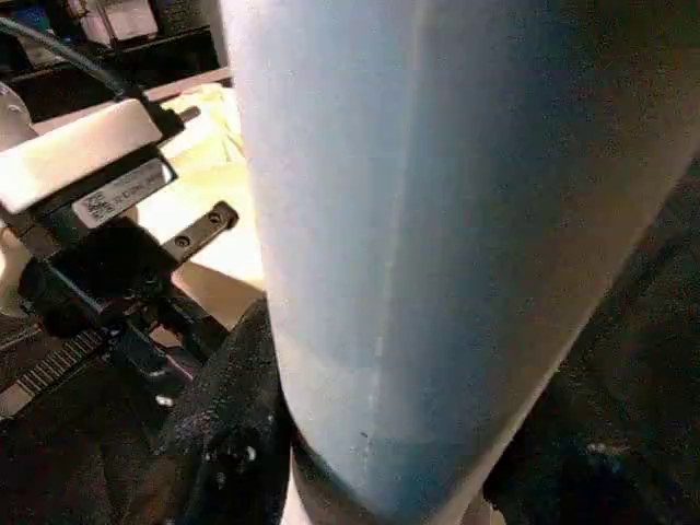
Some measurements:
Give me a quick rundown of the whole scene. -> A smooth, pale bluish-white cylinder dominates the close-up, with a faint line running along it. On the left there's a black and white mechanical device with a label and a cable, in front of a brightly lit yellowish surface. The lower corners are dark.
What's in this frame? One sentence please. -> A large pale cylinder fills the middle of the view, with a dark mechanical assembly and a cable on the left and dark gripper parts near the bottom.
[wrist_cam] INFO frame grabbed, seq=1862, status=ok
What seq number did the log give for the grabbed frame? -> The log gives seq 1862.
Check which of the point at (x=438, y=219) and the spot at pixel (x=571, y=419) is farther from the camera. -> The spot at pixel (x=571, y=419).
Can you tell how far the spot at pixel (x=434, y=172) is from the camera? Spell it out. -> Four centimetres.
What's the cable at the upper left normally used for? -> A cable like that normally carries power or data to the device it's plugged into.
